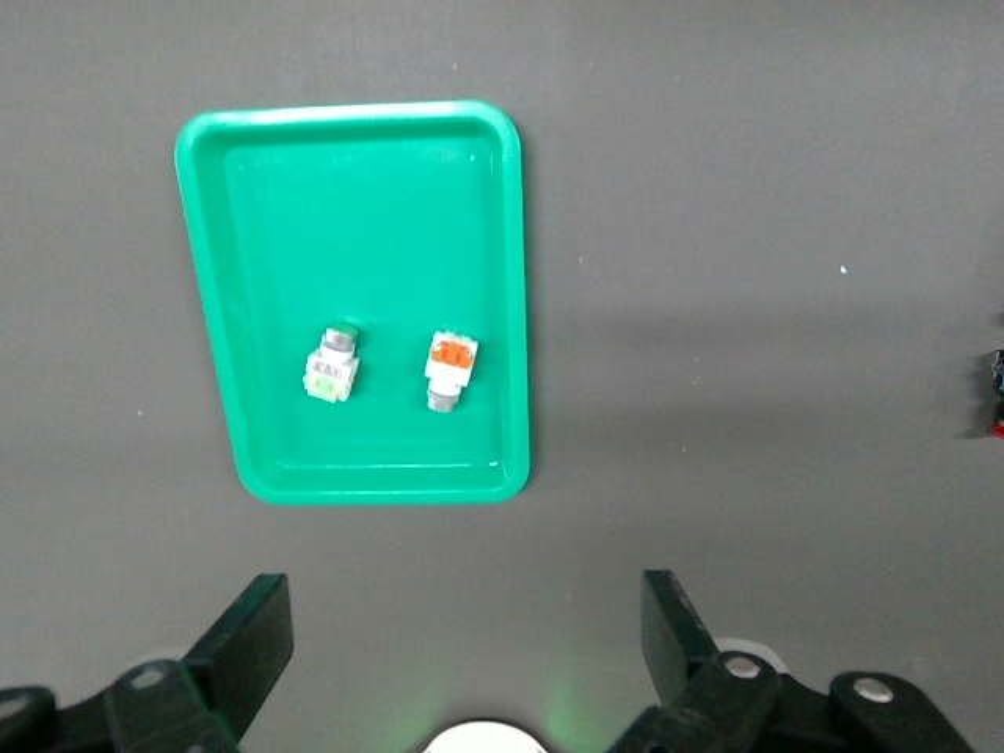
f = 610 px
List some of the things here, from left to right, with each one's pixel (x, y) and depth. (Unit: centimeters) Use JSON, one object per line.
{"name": "small white connector", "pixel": [331, 367], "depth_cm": 51.1}
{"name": "green plastic tray", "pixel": [400, 223], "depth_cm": 49.7}
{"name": "small white connector", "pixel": [451, 360], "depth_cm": 50.5}

